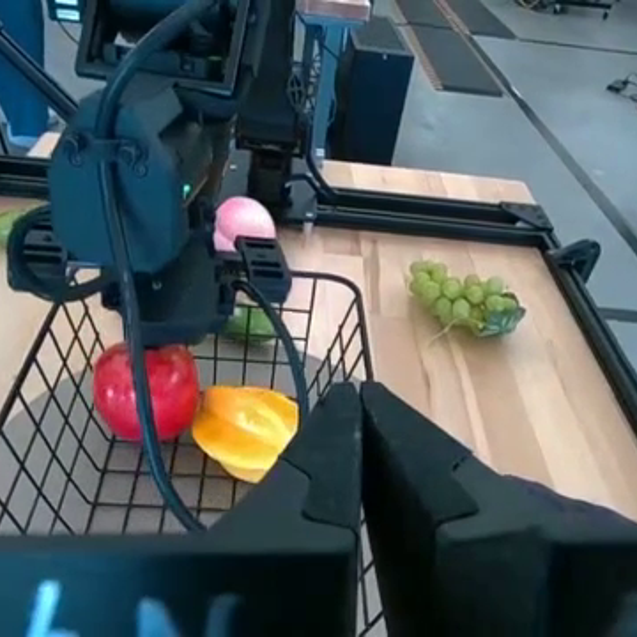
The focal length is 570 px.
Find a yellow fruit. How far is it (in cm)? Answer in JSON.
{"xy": [245, 429], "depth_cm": 42.2}
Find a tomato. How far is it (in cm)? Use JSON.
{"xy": [172, 384], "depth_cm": 39.2}
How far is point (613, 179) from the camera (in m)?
3.10
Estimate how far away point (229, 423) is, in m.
0.43
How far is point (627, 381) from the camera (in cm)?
56.7
